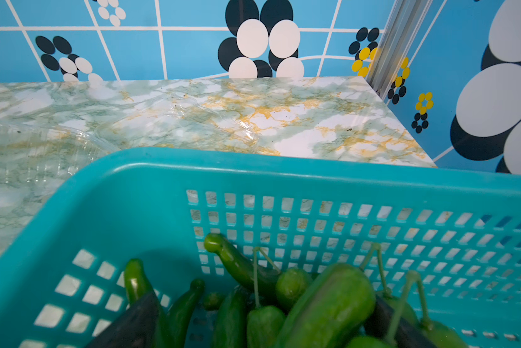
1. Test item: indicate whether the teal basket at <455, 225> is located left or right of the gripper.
right
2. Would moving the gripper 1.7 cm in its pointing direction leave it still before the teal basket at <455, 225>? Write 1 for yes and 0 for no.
1
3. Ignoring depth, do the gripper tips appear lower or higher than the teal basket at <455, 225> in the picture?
lower
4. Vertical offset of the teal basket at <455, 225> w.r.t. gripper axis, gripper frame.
up: 1.8 cm
